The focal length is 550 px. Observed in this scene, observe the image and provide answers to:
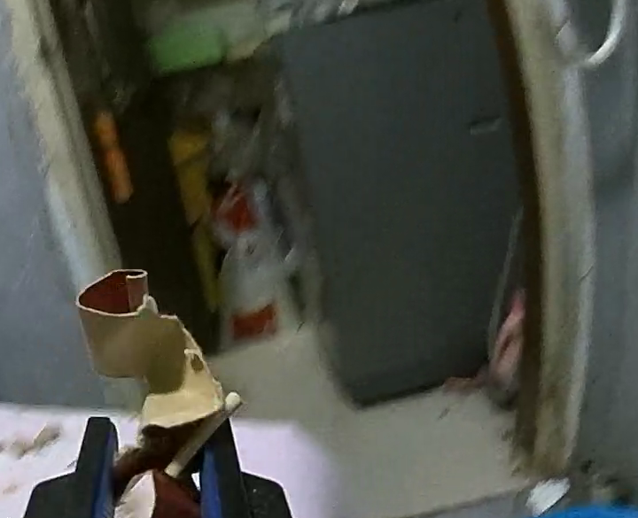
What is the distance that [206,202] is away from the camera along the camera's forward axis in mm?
1622

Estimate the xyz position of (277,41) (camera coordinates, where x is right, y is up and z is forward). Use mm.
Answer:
(-59, 419, 996)

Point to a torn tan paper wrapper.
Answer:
[155,367]

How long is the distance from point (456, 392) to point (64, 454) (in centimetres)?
107.3

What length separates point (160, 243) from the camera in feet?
5.01

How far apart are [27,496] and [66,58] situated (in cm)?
62.4

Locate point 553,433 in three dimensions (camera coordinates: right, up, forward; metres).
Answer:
(0.454, -0.299, 0.910)

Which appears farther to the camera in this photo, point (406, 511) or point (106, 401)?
point (406, 511)

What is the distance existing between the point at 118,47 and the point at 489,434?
4.475 ft

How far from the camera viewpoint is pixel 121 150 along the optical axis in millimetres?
1443

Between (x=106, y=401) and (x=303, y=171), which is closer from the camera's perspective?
(x=106, y=401)

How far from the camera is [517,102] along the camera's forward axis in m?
0.82

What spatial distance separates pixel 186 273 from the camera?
158.0 centimetres

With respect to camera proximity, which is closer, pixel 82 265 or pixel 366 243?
pixel 82 265

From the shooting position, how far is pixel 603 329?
2.721ft

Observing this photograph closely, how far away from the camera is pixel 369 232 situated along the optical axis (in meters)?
1.13

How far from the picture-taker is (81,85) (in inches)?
28.75

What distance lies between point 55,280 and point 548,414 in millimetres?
864
